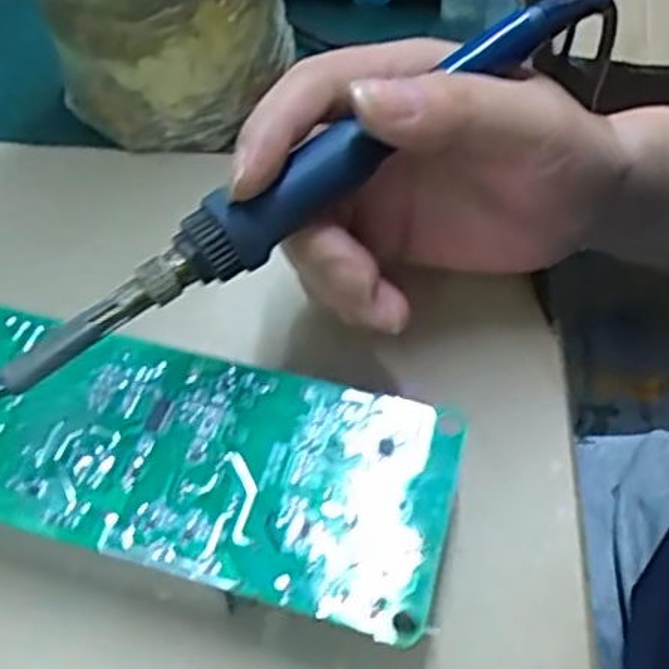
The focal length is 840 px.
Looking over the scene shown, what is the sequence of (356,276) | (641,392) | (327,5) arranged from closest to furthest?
1. (356,276)
2. (327,5)
3. (641,392)

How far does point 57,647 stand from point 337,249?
0.423ft

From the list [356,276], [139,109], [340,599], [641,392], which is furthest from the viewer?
[641,392]

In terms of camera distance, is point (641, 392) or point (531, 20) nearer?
point (531, 20)

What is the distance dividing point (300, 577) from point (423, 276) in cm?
12.5

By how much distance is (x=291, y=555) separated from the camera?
0.21 m

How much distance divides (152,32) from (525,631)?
0.23 metres

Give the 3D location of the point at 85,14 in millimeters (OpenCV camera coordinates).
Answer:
(-88, -114, 294)

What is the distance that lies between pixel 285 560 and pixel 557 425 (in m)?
0.10

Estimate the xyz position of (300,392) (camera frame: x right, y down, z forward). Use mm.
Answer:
(-10, 16, 240)

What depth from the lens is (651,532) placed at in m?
0.44

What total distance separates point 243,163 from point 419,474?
0.09 metres

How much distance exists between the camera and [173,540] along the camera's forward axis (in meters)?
0.22

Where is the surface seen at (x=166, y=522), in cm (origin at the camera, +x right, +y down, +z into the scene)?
(-4.3, 4.8, 21.9)

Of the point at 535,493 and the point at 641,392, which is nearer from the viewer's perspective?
the point at 535,493

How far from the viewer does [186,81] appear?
319mm

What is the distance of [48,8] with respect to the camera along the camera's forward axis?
0.30 meters

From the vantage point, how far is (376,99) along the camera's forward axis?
0.21m

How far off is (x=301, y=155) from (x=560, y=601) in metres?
0.14

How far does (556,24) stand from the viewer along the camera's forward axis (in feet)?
0.79

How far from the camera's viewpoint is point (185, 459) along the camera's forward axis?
0.23 meters

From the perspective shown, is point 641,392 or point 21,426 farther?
point 641,392

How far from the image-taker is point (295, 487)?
0.23m
